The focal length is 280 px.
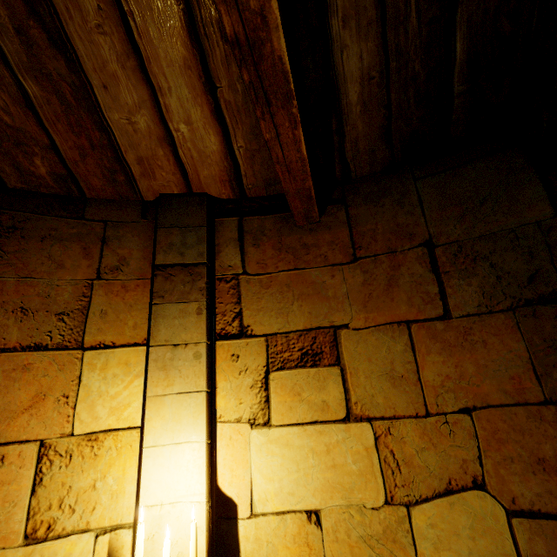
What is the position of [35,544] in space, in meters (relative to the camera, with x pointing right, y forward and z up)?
(-1.65, 1.88, -1.80)

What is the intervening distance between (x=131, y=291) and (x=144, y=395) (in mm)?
922

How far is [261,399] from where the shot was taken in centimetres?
233

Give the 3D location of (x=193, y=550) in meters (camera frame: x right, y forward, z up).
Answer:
(-0.53, 1.75, -1.70)

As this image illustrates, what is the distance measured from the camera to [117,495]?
206 cm

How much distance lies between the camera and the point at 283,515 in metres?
2.07

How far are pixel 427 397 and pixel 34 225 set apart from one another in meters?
3.62

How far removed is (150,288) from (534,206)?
3.17 m

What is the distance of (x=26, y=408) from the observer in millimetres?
2100

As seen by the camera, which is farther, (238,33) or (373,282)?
(373,282)

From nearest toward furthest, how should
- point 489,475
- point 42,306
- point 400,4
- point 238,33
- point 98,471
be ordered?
1. point 238,33
2. point 400,4
3. point 489,475
4. point 98,471
5. point 42,306

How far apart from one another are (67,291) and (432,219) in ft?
10.6

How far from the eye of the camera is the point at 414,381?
215 centimetres

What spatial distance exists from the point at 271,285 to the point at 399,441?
1.61 metres

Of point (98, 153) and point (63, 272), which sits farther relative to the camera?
point (63, 272)

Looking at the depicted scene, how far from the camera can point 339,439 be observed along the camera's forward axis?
2176 mm

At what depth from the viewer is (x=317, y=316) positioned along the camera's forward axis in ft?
8.18

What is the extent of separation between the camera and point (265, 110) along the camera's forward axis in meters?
1.53

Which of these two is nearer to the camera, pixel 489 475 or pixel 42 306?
pixel 489 475

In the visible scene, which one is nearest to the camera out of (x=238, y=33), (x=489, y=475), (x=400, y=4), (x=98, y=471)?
(x=238, y=33)

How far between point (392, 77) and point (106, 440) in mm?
3340

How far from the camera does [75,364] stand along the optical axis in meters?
2.28

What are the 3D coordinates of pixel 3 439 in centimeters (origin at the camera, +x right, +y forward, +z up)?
(-198, 200, -115)
